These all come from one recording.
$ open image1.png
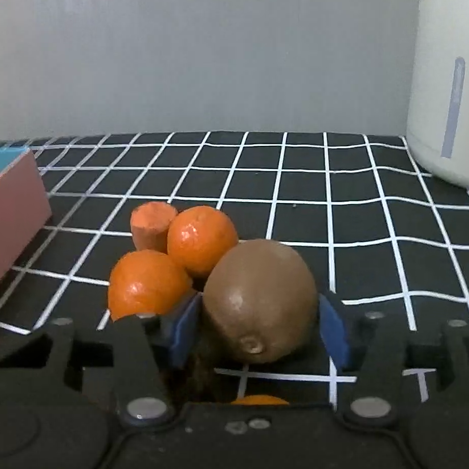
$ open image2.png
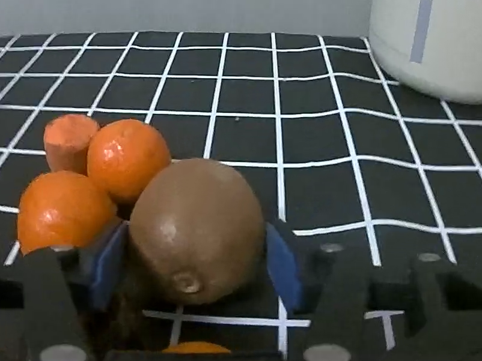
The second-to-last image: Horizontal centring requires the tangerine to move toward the right.
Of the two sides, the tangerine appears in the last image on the left.
